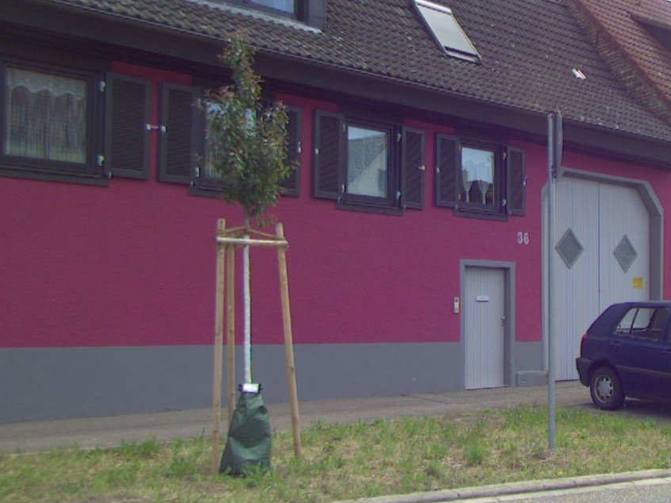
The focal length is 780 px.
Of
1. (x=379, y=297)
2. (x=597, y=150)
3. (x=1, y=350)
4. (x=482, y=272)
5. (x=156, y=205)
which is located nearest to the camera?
(x=1, y=350)

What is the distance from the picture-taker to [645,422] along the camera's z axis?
26.5 ft

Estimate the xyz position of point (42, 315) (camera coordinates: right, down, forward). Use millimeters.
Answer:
(-3234, 717, 9705)

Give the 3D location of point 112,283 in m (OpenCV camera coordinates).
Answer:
(-2.58, 0.38, 10.06)

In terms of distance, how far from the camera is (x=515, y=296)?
12908 mm

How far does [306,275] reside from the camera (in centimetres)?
1120

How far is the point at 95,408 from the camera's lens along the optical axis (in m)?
9.70

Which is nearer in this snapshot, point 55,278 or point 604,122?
point 55,278

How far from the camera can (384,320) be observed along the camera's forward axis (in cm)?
1172

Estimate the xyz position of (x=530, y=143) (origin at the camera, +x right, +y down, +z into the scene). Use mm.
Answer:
(3378, -1823, 13252)

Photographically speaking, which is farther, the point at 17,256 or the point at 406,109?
the point at 406,109

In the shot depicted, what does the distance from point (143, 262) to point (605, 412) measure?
5845mm

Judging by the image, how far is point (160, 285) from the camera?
33.8 ft

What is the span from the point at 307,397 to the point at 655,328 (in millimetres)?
4719

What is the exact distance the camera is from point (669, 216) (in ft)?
49.1

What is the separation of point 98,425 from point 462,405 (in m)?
4.06

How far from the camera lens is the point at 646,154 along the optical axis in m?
14.3

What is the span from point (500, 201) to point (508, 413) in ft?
16.3

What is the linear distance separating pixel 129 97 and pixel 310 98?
2432 mm

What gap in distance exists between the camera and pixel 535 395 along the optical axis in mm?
10043

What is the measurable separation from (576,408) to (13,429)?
5.98 meters

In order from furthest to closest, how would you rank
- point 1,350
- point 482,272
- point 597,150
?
point 597,150 > point 482,272 > point 1,350
